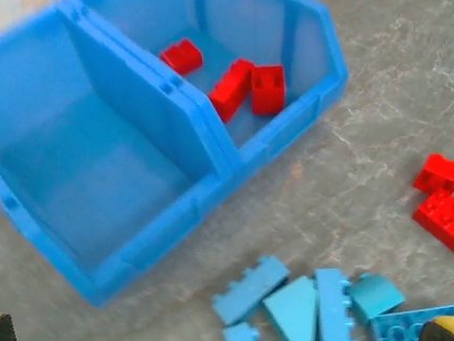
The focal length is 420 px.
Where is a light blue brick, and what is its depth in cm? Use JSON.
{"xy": [291, 307], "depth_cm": 31.0}
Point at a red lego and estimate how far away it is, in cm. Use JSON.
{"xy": [443, 216], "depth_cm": 34.6}
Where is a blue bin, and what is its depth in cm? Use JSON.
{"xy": [105, 153], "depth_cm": 43.6}
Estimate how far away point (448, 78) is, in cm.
45.0
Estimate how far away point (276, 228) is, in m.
0.38
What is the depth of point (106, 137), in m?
0.45
